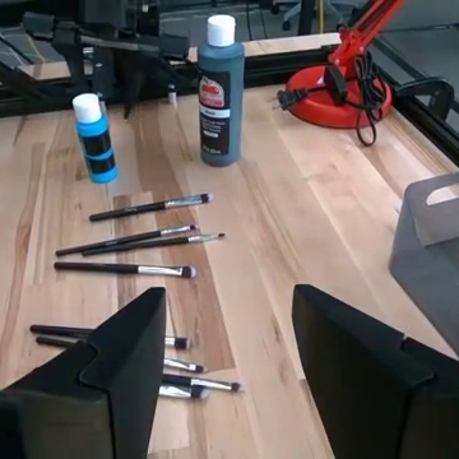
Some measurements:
> With a tolerance of 0.03 m, is the gripper pointed at the dark bottle located at (221, 52)? Write 1 for yes and 0 for no.
0
> Determine the axial distance between the fingertips and the dark bottle located at (221, 52).
0.354 m in the pointing direction.
